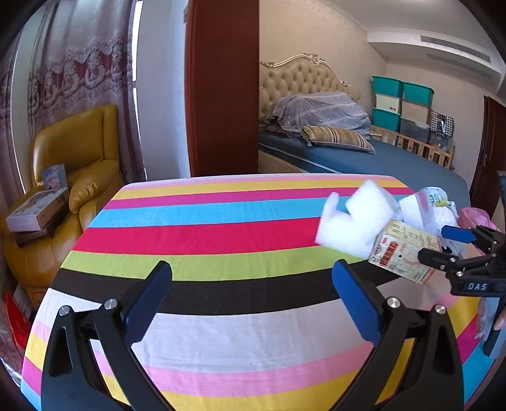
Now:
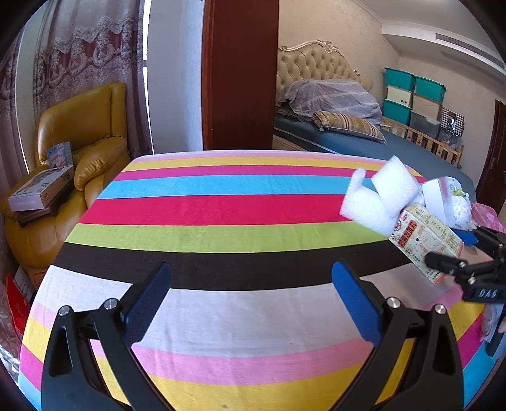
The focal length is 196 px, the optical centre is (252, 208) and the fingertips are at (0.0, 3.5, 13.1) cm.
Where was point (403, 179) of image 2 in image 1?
[378, 204]
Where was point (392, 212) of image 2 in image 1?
[367, 238]
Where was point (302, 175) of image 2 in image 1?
[278, 199]
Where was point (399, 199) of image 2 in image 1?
[374, 224]
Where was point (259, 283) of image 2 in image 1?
[224, 309]
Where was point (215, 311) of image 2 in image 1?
[186, 333]
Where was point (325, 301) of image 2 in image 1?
[286, 326]
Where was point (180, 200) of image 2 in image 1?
[160, 230]
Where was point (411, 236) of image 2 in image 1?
[393, 255]
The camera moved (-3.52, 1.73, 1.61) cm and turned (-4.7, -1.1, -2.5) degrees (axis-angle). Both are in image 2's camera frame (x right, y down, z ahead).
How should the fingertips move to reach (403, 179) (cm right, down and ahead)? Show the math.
In image 1: (378, 204)
Lens distortion: too large to triangulate
Depth by eye ≈ 18.4 cm
Right of the camera ≈ 18.5 cm
Down from the camera ≈ -3.6 cm
From the fingertips = (right, down, depth) - fingertips = (18.5, -3.6, 18.4) - (0.0, 3.5, 13.1) = (18.5, -7.1, 5.3) cm
Between the fingers? no
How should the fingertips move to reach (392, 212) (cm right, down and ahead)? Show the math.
In image 1: (367, 238)
Lens distortion: too large to triangulate
Depth by eye ≈ 19.8 cm
Right of the camera ≈ 17.4 cm
Down from the camera ≈ 0.5 cm
From the fingertips = (right, down, depth) - fingertips = (17.4, 0.5, 19.8) - (0.0, 3.5, 13.1) = (17.4, -3.0, 6.7) cm
Between the fingers? no
